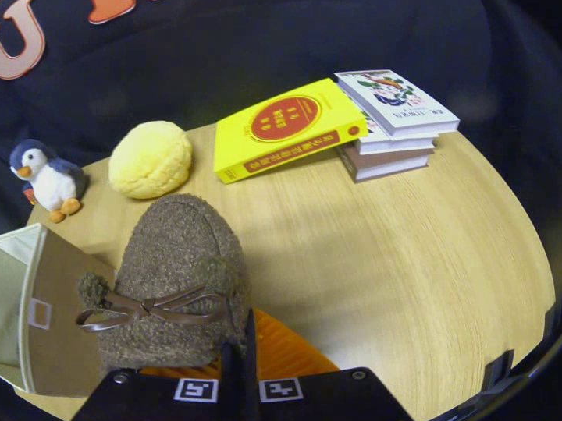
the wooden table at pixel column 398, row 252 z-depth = 13.1 inches
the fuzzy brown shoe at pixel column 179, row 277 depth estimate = 4.7 inches
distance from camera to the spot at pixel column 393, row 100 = 16.2 inches
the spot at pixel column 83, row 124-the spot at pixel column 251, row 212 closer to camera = the spot at pixel column 251, row 212
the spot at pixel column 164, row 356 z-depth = 3.3 inches
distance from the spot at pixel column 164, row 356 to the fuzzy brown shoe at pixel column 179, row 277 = 1.9 inches
